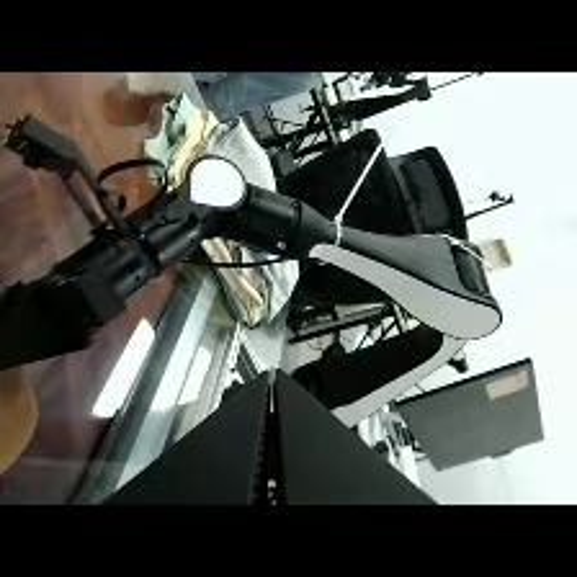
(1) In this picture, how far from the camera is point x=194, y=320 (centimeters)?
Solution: 86.9 centimeters
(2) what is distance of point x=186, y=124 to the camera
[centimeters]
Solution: 92.6 centimeters
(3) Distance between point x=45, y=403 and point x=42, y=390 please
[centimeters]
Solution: 1.2 centimeters
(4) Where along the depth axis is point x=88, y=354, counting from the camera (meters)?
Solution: 0.631 meters
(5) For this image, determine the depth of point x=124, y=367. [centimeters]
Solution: 68.5 centimeters
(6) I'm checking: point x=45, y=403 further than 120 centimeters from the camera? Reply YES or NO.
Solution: NO
